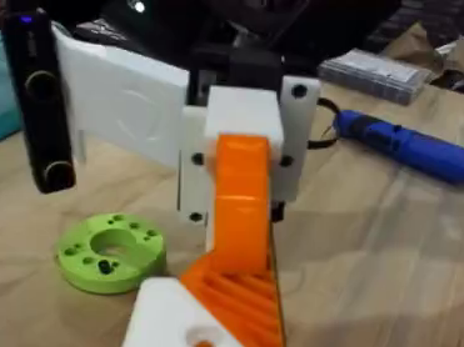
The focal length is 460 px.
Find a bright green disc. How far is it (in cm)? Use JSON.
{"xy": [110, 254], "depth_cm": 40.4}
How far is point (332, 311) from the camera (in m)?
0.387
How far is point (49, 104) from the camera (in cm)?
29.2
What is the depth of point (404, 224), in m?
0.505
